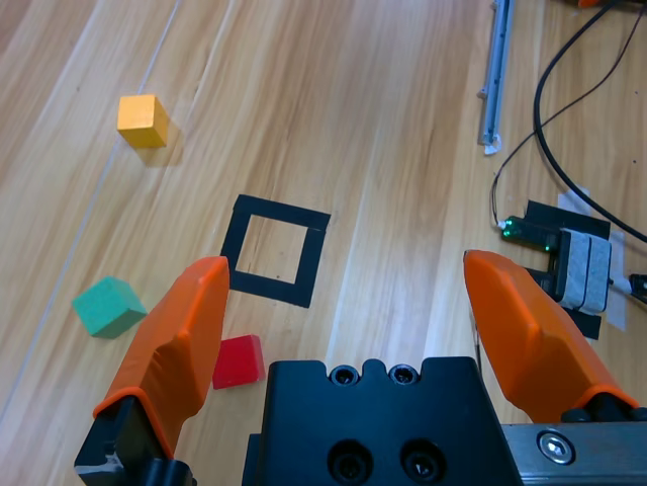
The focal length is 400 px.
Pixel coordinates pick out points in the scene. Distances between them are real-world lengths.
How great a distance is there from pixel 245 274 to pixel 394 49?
0.33 meters

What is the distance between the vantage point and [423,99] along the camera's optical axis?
1.519 ft

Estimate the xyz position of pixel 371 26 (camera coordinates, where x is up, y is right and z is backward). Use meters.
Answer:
(0.273, 0.061, -0.493)

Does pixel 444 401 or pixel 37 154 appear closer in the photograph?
pixel 444 401

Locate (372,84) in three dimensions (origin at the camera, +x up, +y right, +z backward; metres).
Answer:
(0.191, 0.059, -0.469)

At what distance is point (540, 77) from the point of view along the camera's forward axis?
0.47 meters

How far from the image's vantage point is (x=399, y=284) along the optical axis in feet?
1.32

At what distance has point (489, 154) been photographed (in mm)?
442

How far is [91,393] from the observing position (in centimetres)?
37.5

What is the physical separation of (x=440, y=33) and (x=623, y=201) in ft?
0.94

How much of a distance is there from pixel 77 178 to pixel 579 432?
497 mm

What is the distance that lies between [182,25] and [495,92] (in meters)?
0.39

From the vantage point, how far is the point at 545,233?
402 mm

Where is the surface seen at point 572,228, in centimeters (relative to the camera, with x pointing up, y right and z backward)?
(1.9, 26.5, -41.7)

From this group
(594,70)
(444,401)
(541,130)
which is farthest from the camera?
(594,70)

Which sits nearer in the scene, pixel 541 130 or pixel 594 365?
pixel 594 365

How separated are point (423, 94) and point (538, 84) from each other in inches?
5.34

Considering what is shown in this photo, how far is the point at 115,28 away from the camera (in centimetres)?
49.3

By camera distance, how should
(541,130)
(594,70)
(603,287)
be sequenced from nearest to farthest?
(603,287), (541,130), (594,70)

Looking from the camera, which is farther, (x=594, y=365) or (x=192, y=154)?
(x=192, y=154)

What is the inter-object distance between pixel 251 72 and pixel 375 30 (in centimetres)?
16.3

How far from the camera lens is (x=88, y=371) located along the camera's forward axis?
0.38 metres

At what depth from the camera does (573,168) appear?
1.433 ft
